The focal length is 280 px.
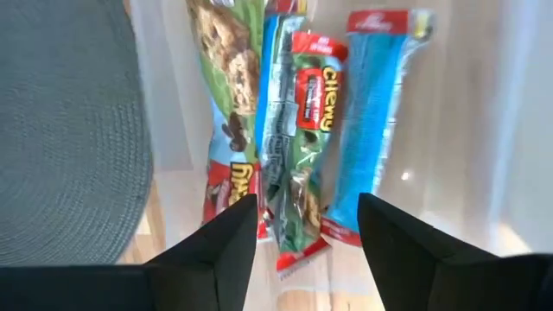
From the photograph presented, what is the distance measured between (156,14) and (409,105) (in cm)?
16.0

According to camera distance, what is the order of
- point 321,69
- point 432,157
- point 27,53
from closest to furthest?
point 321,69 → point 432,157 → point 27,53

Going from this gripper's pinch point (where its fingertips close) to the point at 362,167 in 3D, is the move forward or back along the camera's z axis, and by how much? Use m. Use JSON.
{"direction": "forward", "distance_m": 0.035}

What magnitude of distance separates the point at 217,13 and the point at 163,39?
58 mm

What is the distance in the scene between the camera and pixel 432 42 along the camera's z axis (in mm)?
151

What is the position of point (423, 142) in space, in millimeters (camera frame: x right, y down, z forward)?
(83, -7, 162)

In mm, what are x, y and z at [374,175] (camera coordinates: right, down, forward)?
(48, 10, 144)

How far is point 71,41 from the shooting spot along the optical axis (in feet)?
0.59

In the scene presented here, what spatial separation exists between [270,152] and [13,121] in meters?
0.20

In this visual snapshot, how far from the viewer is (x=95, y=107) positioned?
0.19m

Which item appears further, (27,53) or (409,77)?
(27,53)

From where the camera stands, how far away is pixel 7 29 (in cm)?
18.4

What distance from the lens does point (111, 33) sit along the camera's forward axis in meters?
0.17

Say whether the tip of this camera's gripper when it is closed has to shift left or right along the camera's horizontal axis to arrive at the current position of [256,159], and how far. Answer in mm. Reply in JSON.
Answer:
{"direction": "left", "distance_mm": 24}

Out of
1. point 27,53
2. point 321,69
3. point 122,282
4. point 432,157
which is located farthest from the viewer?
point 27,53

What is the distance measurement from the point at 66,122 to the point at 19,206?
9.1 centimetres

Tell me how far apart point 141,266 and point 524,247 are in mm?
200

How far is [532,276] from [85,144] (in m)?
0.24

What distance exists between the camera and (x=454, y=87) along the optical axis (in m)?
0.15

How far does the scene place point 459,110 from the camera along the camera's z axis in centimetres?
15.6

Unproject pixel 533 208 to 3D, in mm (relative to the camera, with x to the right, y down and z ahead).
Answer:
(135, 28, 148)

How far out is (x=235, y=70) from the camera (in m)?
0.14

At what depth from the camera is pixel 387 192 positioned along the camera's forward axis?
166 mm

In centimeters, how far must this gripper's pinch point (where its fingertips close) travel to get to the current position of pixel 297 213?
4.2

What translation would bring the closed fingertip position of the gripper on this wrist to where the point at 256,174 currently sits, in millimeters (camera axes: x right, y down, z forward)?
(-24, -8, 40)

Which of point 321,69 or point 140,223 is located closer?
point 321,69
